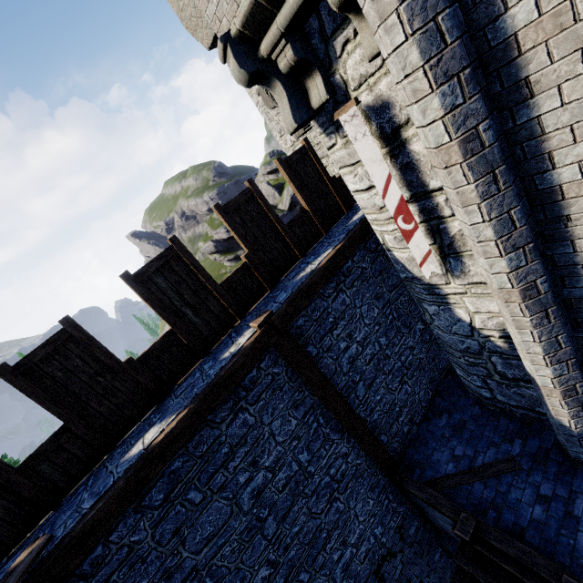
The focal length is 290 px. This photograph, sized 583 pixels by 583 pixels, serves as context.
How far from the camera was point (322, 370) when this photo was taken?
5809 millimetres

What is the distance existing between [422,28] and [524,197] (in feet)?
6.54

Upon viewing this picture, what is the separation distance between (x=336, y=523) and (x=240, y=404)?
3.50 meters

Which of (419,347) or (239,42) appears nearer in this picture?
(239,42)

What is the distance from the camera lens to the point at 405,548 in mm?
7043

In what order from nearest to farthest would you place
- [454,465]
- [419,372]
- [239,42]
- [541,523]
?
[239,42] < [541,523] < [454,465] < [419,372]

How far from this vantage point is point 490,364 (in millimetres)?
5660

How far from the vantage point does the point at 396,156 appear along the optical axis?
13.1 ft

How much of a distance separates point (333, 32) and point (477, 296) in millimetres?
4242

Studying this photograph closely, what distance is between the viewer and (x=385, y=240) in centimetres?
538

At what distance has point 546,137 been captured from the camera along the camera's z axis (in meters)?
2.84

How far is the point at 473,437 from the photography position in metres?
6.41

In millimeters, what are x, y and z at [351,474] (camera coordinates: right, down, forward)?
(1260, 3857, 6156)

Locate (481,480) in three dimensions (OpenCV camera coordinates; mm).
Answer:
(3741, 3723, 5742)

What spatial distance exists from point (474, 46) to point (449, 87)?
50 centimetres

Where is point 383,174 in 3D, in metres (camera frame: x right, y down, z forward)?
(1.26, -1.61, 4.02)

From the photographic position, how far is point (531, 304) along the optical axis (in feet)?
11.9

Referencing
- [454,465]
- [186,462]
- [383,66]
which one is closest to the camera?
[383,66]

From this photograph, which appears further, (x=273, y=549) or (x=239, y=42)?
(x=273, y=549)

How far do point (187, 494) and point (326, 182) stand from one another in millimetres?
6850

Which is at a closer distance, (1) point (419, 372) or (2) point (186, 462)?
(2) point (186, 462)

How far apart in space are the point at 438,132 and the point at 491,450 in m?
6.37

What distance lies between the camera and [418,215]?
14.5 feet
